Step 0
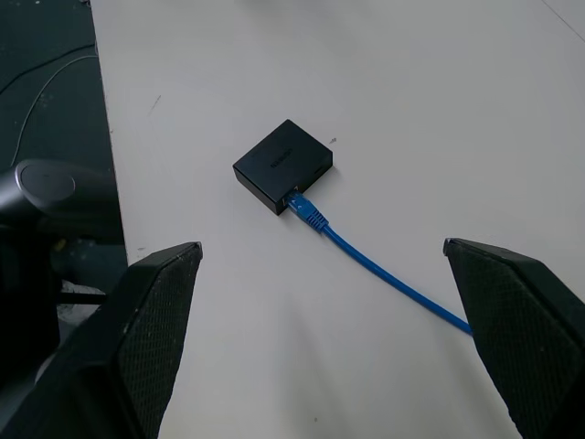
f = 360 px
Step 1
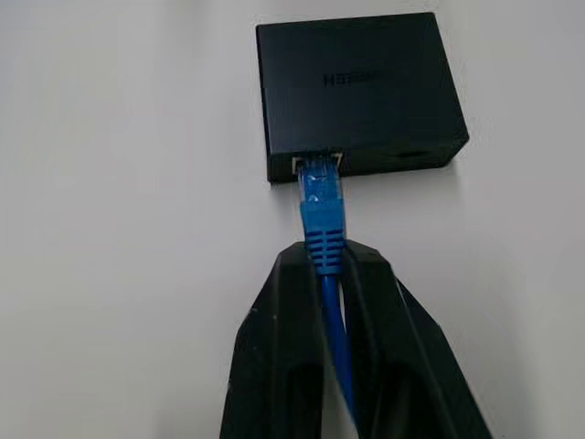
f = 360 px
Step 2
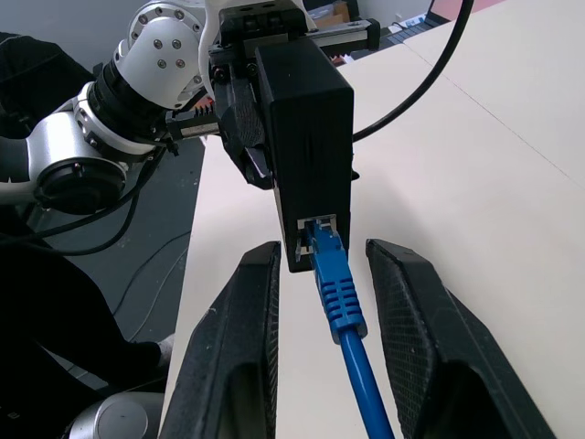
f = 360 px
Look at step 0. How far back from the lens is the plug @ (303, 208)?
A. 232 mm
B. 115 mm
A
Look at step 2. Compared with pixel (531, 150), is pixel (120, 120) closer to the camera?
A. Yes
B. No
A
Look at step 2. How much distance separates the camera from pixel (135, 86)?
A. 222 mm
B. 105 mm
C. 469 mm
A
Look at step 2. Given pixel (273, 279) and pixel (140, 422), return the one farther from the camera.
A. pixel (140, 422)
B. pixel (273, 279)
A
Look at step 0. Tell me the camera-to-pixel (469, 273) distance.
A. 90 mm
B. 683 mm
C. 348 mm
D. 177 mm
A
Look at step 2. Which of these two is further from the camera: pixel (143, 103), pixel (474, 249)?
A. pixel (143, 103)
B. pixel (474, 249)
B
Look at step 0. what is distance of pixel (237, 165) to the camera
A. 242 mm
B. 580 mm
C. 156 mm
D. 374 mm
A
